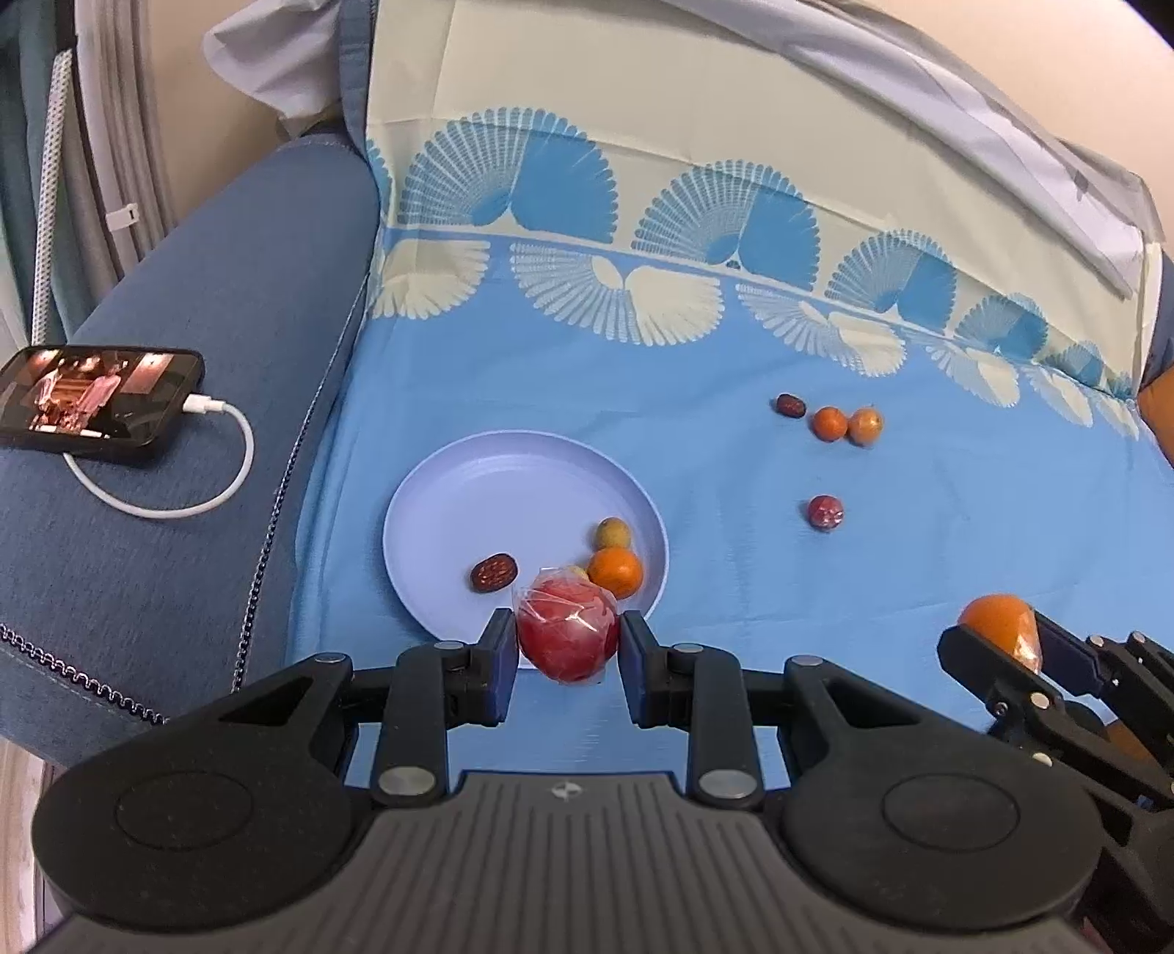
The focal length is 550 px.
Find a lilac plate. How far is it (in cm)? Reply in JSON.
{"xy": [527, 494], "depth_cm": 42.2}
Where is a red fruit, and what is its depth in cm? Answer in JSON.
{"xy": [569, 624], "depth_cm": 13.7}
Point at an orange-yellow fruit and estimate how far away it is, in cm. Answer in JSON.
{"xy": [1000, 617], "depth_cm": 14.3}
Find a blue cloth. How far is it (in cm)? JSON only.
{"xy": [972, 498], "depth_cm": 51.2}
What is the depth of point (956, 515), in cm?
49.1
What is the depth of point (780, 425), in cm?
53.3
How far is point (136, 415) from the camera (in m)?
0.207
